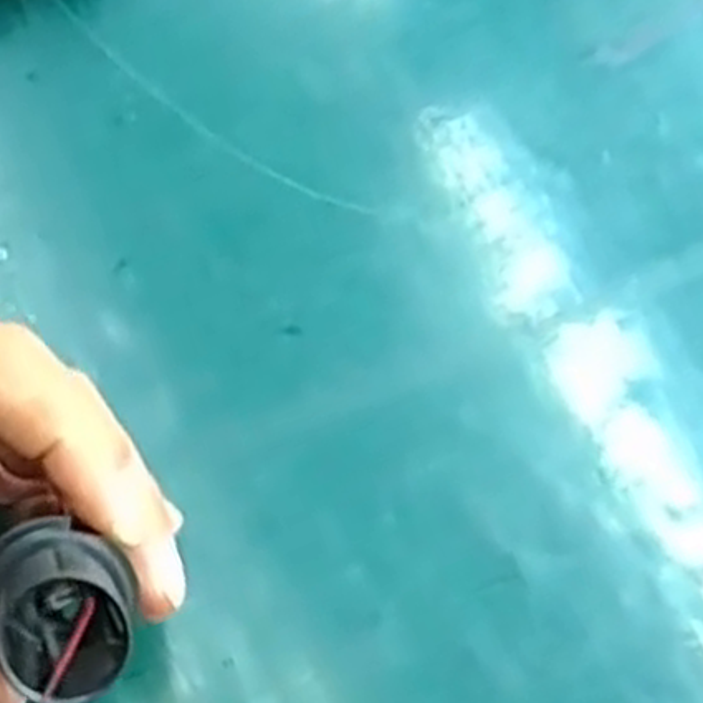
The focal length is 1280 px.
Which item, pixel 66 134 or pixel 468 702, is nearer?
pixel 468 702

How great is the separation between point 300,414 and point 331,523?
3.3cm

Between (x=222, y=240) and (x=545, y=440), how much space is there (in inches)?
4.28

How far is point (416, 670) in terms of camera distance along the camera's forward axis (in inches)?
13.10

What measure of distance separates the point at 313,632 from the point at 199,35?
0.19 meters

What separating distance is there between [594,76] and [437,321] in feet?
0.33

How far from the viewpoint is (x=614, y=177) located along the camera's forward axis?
405mm

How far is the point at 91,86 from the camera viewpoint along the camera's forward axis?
394mm

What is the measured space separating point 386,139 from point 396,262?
40mm

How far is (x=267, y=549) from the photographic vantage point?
13.49 inches

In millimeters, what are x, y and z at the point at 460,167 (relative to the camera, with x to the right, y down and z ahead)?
(31, -54, 397)

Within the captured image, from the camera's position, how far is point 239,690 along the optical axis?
1.071ft

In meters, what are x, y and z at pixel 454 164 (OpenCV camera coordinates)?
(0.029, -0.055, 0.398)

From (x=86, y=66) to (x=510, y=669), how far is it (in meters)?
0.22

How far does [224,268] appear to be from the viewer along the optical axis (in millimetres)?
377

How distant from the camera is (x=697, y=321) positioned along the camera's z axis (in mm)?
387

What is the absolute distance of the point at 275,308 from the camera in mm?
374

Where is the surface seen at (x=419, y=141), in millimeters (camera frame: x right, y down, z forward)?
(19, -62, 399)

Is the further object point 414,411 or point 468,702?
point 414,411

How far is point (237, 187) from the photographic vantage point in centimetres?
38.8
